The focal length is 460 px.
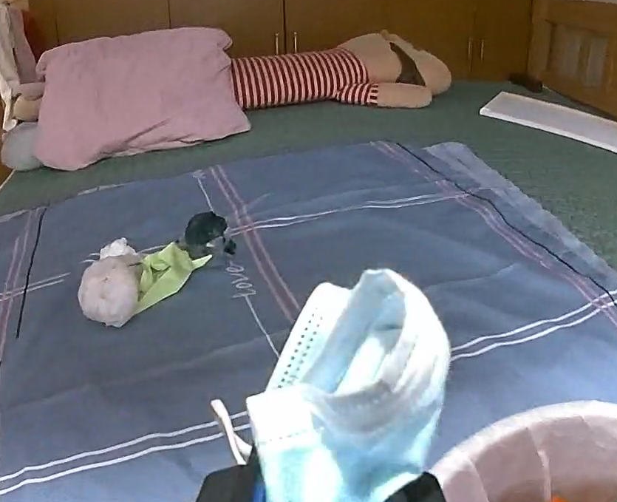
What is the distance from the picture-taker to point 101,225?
2.116 ft

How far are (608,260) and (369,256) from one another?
0.353 m

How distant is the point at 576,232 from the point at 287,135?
24.44 inches

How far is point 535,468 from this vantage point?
25.5cm

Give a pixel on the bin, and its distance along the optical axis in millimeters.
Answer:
[492, 446], 240 millimeters

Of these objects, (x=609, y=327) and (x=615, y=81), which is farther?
(x=615, y=81)

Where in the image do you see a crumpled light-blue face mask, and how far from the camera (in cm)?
[359, 394], 8.5 cm

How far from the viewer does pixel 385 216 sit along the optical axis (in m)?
0.633

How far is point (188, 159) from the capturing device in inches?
34.44

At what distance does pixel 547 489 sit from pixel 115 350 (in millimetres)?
406

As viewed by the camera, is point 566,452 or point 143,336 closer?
point 566,452

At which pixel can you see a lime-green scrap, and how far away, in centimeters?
(163, 276), 48.4 centimeters

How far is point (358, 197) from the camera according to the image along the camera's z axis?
2.251ft

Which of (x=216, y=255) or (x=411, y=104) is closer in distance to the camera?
(x=216, y=255)

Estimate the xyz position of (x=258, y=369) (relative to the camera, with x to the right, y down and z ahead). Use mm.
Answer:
(-45, 104, 394)

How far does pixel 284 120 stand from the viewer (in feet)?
3.578

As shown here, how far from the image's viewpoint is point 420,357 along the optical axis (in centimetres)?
8.6

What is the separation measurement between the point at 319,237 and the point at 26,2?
1.315 m

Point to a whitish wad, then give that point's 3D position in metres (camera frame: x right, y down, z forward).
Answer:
(108, 294), at (-0.203, 0.039, 0.427)

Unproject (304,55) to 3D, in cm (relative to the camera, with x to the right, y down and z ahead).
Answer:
(-1.5, -57.0, 123.6)

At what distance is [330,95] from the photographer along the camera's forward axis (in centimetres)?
122.2
